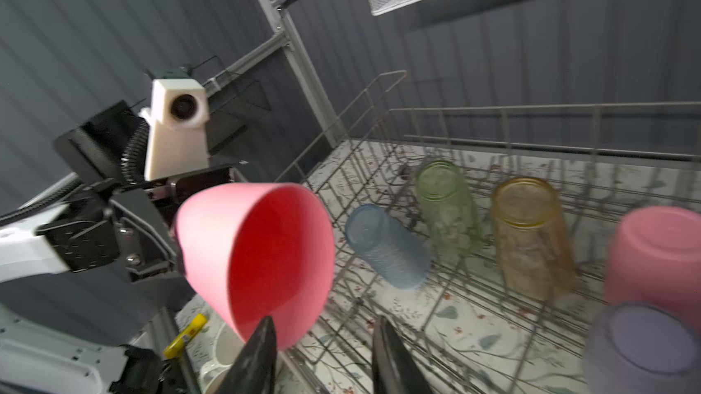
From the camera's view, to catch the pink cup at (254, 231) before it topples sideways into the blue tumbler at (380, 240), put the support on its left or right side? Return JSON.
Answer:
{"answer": "right"}
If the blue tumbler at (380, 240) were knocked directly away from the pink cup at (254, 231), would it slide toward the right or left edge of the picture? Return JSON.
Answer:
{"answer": "right"}
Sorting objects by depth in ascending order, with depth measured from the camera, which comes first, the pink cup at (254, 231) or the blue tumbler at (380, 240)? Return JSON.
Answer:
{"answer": "the pink cup"}
